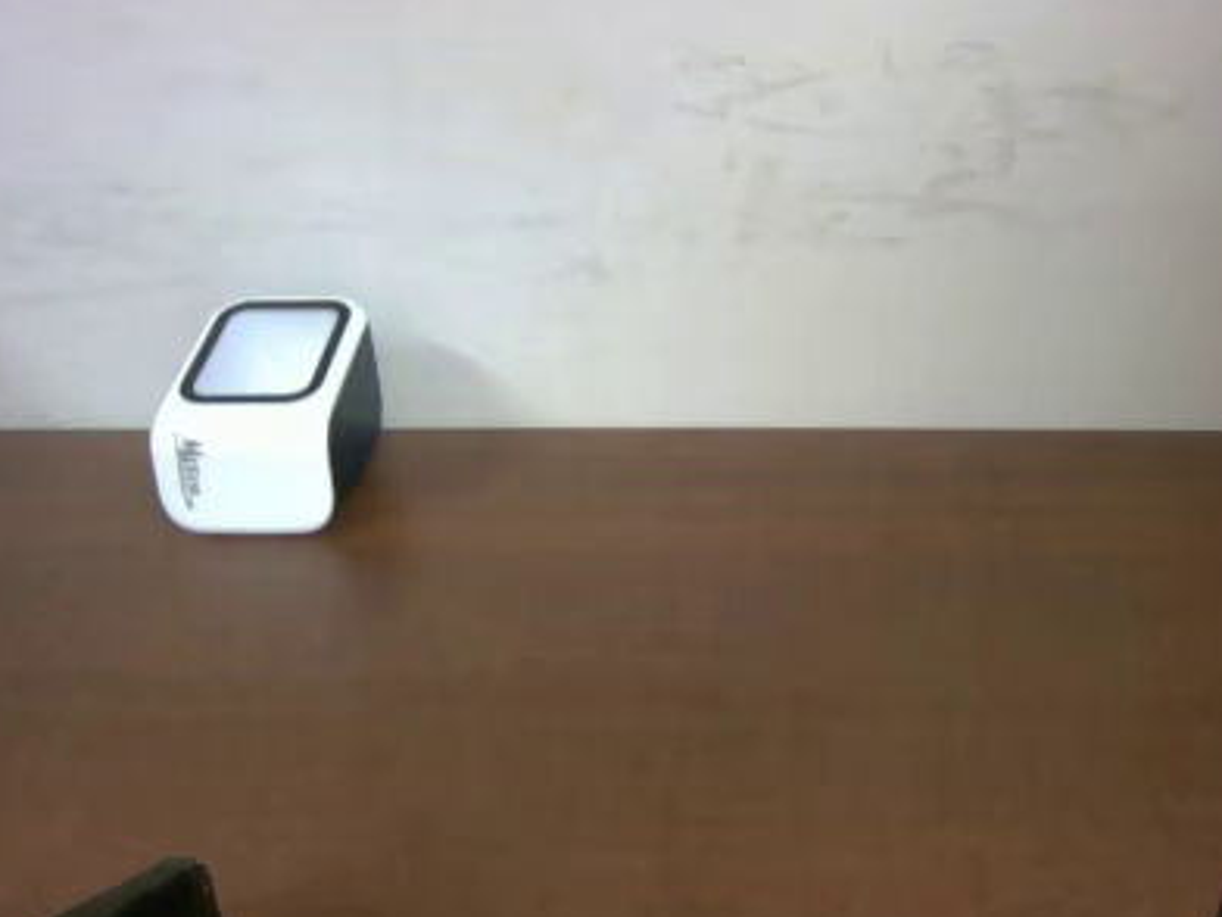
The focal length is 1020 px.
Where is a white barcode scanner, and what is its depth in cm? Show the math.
Pixel: (266, 425)
Edges: (157, 416), (378, 416)
Apparent size = 378 - 157 = 221 px
Real size ≈ 11.2 cm
Depth = focal length · real size / apparent size = 1020 · 11.2 / 221 = 51.7 cm
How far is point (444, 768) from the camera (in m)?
0.363
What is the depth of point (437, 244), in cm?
58.3
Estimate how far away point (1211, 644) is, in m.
0.424
